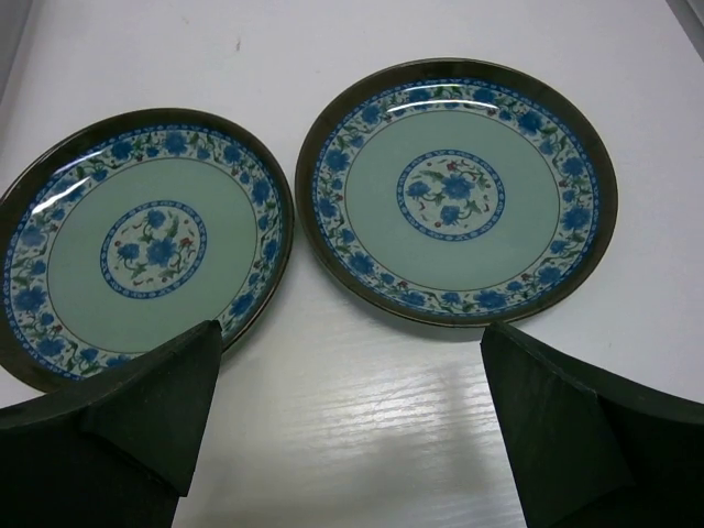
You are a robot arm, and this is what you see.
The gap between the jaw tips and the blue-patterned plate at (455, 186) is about 0.108 meters.
